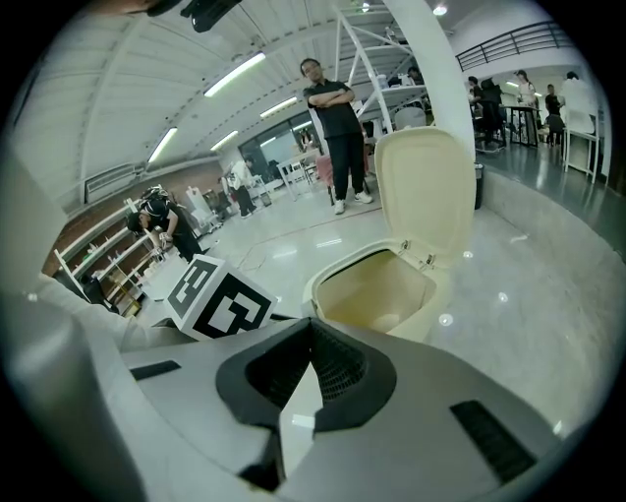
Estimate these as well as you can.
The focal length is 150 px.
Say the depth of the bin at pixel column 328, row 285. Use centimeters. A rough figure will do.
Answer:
About 36 centimeters.
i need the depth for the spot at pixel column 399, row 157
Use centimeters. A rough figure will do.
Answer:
About 22 centimeters.
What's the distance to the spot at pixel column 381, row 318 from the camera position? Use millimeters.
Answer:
About 513 millimeters.
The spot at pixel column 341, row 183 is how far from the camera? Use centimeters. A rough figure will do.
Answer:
About 139 centimeters.
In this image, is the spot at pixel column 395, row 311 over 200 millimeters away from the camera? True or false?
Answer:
True.
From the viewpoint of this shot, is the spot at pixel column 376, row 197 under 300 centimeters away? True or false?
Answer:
True.
